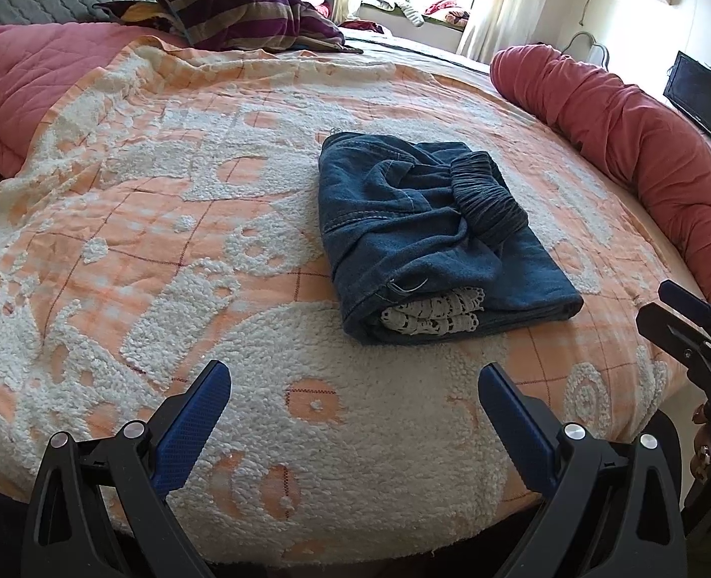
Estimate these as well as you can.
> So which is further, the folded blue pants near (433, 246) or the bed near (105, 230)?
The bed.
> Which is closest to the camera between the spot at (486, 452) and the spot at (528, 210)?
The spot at (486, 452).
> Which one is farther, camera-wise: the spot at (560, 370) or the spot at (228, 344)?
The spot at (560, 370).
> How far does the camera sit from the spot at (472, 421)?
150 mm.
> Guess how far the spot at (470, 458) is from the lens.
138 mm.
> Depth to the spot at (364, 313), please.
143 mm.
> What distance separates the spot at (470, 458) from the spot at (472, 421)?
21 mm.
